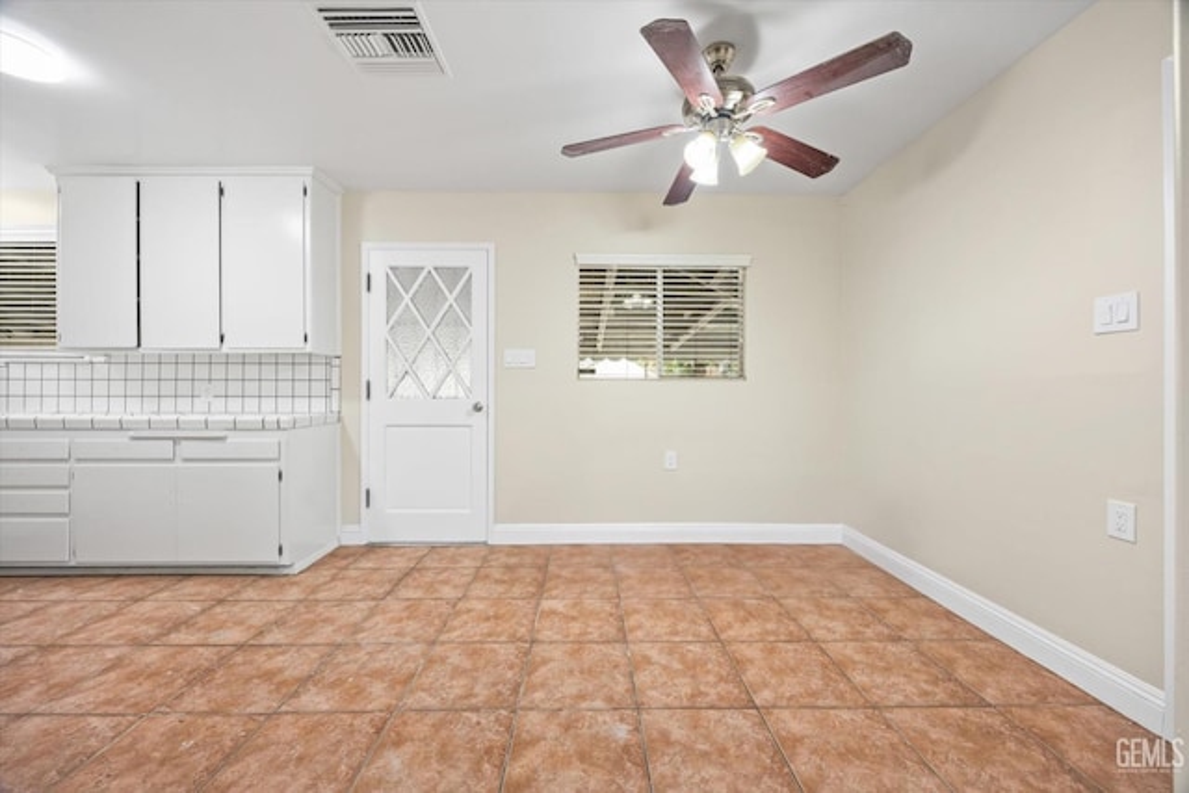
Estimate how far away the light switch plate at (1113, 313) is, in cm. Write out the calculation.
Opposite edges: (1093, 313), (1139, 313)
Actual span ≈ 15.1 cm
Span in the image = 1139 - 1093 = 46 px
Focal length ≈ 490 px
Depth = focal length · actual span / span in the image = 490 · 15.1 / 46 = 160.8 cm
